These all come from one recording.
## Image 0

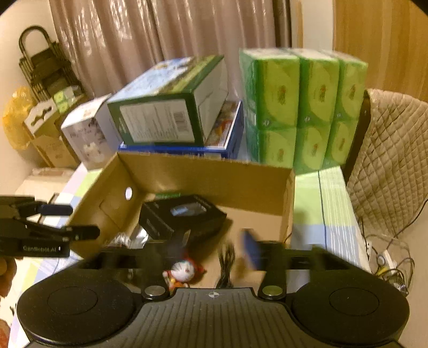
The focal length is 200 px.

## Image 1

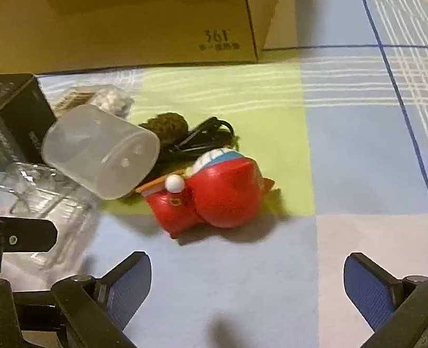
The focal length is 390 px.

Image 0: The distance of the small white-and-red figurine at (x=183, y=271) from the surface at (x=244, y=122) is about 0.400 metres.
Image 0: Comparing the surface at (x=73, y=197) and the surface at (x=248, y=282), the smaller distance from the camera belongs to the surface at (x=248, y=282).
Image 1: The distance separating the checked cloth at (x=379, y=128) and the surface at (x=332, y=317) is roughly 0.141 metres.
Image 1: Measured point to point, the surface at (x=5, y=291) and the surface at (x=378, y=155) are 0.231 metres apart.
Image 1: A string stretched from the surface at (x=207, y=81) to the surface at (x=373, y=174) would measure 0.164 metres.
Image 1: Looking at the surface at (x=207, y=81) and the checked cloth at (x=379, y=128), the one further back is the surface at (x=207, y=81).
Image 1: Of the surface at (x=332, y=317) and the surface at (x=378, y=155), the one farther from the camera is the surface at (x=378, y=155).
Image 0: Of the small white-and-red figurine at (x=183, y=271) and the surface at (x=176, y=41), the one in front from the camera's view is the small white-and-red figurine at (x=183, y=271).
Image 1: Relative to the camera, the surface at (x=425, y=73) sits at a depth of 0.282 metres.
